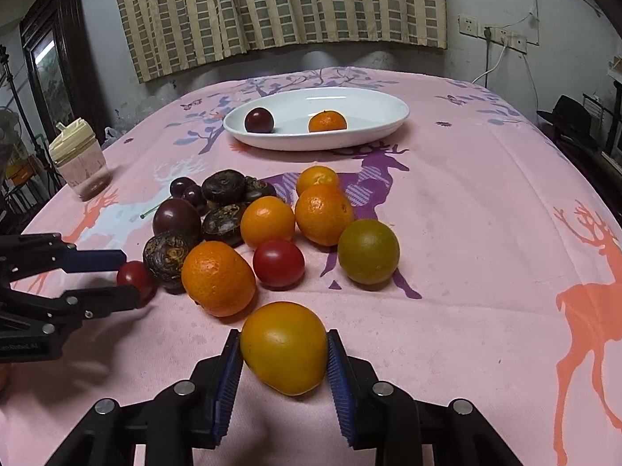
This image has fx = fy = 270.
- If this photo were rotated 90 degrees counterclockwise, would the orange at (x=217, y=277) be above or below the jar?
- Above.
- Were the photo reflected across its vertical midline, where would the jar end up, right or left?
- Right.
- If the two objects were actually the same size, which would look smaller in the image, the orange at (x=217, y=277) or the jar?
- The jar.
